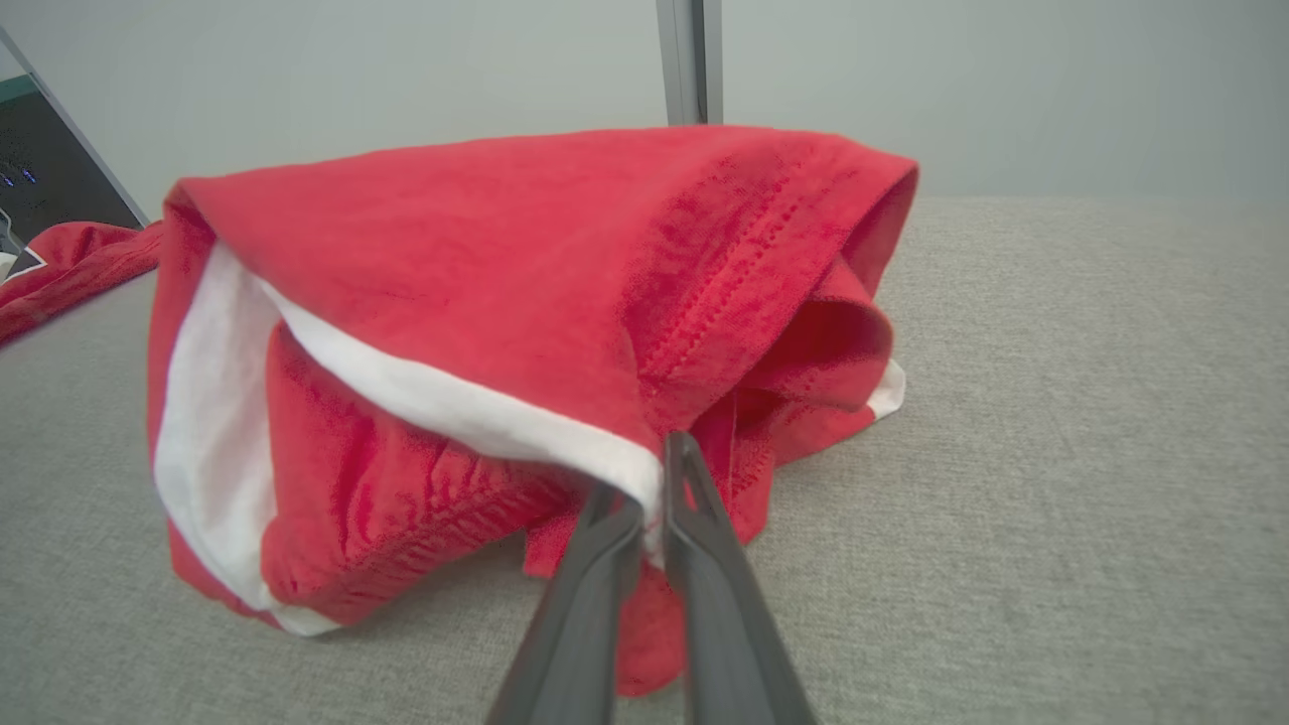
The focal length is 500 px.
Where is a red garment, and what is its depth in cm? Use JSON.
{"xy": [454, 315], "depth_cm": 10.1}
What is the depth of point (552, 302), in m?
0.094
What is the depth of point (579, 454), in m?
0.086
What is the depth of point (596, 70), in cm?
56.7
